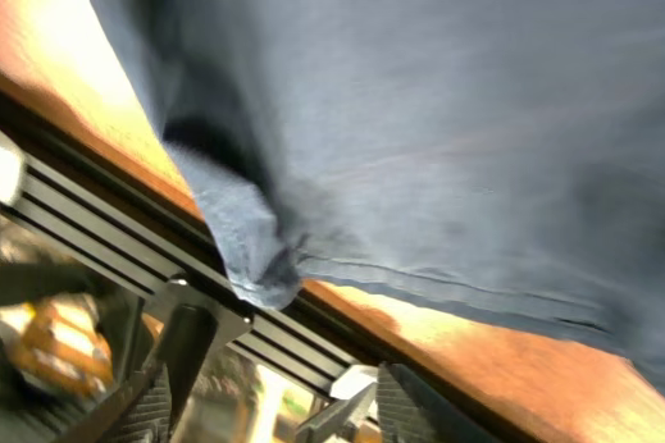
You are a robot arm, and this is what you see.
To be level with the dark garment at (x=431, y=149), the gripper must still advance 6.1 cm.
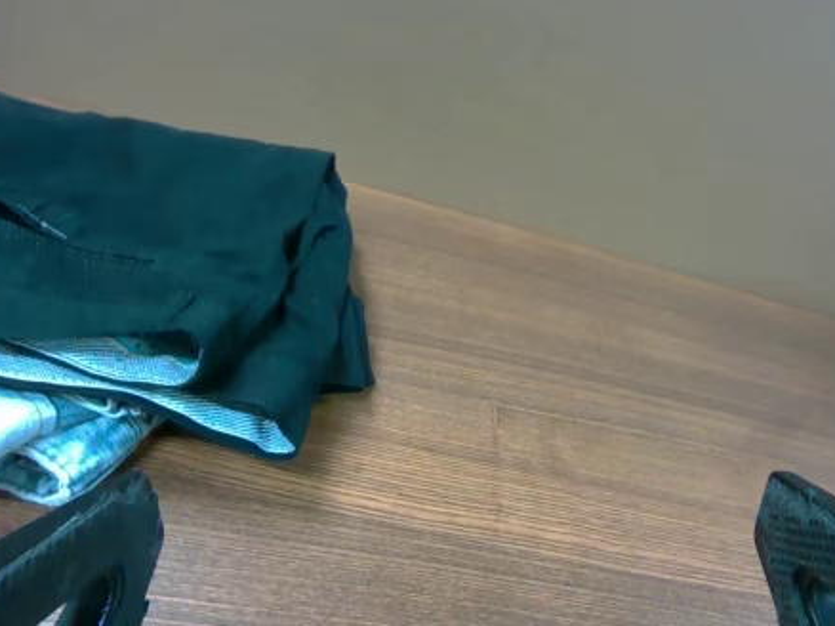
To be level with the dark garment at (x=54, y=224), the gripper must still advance 21.6 cm.
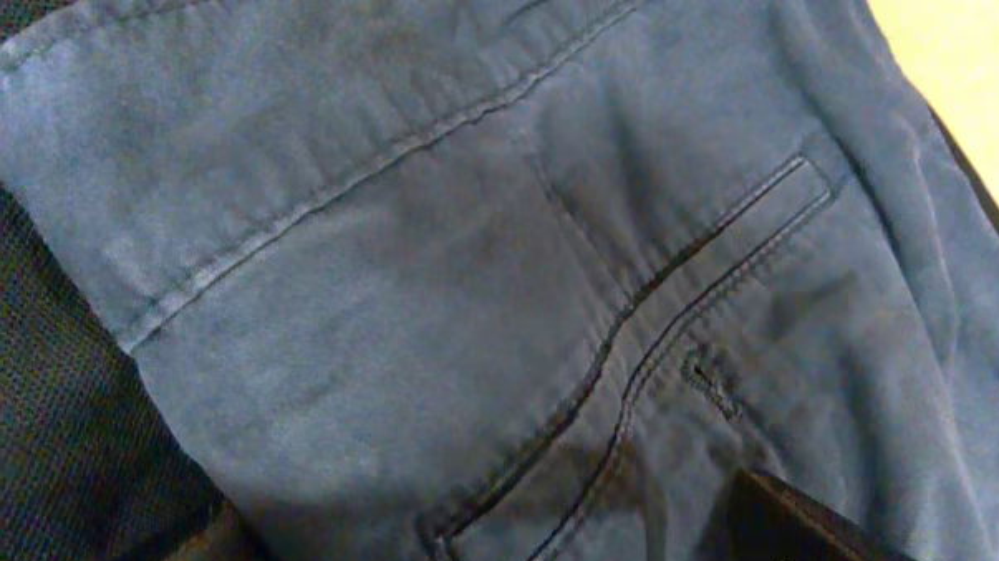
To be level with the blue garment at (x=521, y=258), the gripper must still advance 1.9 cm.
